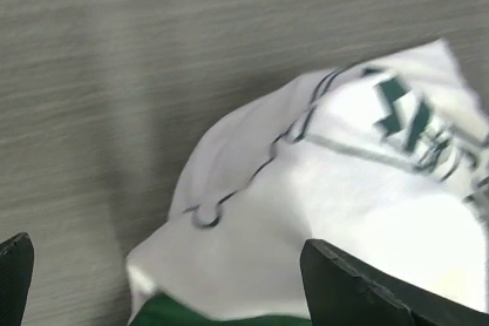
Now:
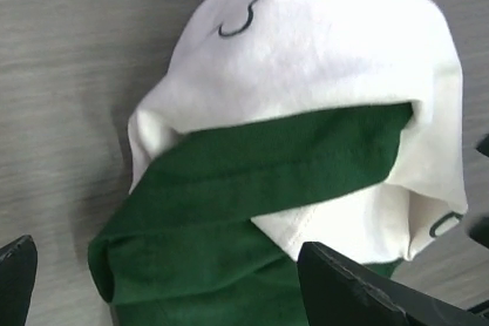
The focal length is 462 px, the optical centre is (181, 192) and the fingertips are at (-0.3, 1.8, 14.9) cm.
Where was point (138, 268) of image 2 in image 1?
out of view
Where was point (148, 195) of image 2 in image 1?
out of view
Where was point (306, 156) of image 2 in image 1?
[293, 325]
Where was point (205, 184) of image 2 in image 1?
out of view
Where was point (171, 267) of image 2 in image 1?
out of view
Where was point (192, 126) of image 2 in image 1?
[175, 293]
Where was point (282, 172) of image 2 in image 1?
out of view
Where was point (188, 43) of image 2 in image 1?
[190, 180]
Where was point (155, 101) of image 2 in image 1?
[141, 260]
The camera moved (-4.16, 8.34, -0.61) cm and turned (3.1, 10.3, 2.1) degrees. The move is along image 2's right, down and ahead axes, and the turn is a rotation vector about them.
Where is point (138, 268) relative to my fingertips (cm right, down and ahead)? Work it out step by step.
Same point in image 1: out of view, so can't triangulate
Depth: about 22.4 cm
Right of the camera = (x - centre x) * depth / focal length = (138 - 181) * 22.4 / 462 = -2.1 cm
Down from the camera = (y - centre y) * depth / focal length = (268 - 192) * 22.4 / 462 = 3.7 cm
From the fingertips = (right, down, depth) - fingertips = (-2.1, 3.7, 22.4) - (-0.3, 1.8, 14.9) = (-1.8, 1.9, 7.5) cm
Would the fingertips close on that exact spot? no
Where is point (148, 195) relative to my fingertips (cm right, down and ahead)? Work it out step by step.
Same point in image 1: out of view, so can't triangulate
Depth: about 22.1 cm
Right of the camera = (x - centre x) * depth / focal length = (148 - 181) * 22.1 / 462 = -1.6 cm
Down from the camera = (y - centre y) * depth / focal length = (195 - 192) * 22.1 / 462 = 0.1 cm
From the fingertips = (right, down, depth) - fingertips = (-1.6, 0.1, 22.1) - (-0.3, 1.8, 14.9) = (-1.3, -1.7, 7.2) cm
Would the fingertips close on that exact spot? no
